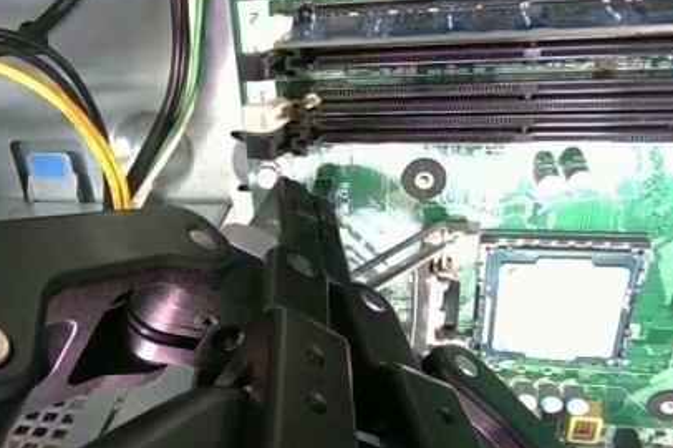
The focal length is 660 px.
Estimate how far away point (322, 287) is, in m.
0.123
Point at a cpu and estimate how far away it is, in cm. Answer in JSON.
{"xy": [559, 306], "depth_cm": 18.2}
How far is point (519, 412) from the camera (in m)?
0.115
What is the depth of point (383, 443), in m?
0.096
